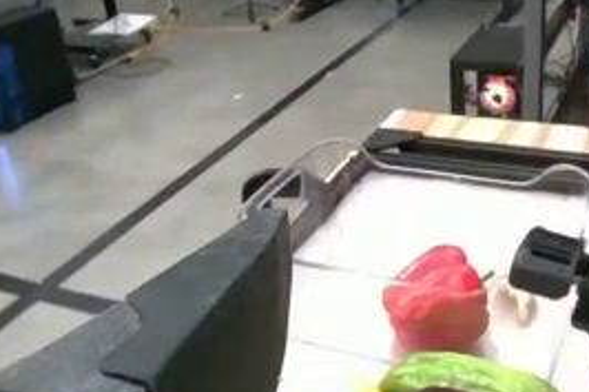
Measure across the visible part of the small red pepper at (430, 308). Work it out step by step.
Actual size: about 7.6 cm
Edge pixels: (393, 327), (482, 282)
Size in the image = sqrt((482 - 393)^2 + (327 - 282)^2) = 100 px
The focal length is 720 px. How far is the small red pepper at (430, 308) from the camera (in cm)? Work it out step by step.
Distance from the camera = focal length * actual size / size in the image = 720 * 7.6 / 100 = 54.7 cm
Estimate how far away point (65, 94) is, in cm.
371.3
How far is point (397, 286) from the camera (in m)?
0.551
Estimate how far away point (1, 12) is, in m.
3.546
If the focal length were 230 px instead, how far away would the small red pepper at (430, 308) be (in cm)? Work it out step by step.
Distance from the camera = focal length * actual size / size in the image = 230 * 7.6 / 100 = 17.5 cm
